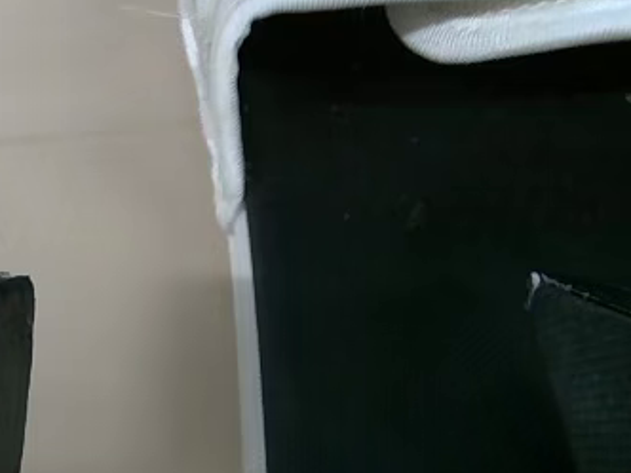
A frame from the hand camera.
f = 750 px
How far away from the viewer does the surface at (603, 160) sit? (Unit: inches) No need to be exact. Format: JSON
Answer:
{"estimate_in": 5}
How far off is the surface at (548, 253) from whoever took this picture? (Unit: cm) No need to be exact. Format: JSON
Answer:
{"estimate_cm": 13}
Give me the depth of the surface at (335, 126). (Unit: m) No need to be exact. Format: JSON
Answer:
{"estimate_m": 0.14}
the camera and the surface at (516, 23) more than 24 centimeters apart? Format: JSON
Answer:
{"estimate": false}
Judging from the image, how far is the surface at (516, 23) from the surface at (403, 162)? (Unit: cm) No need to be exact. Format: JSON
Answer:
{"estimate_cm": 3}
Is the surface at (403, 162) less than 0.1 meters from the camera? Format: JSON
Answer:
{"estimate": false}
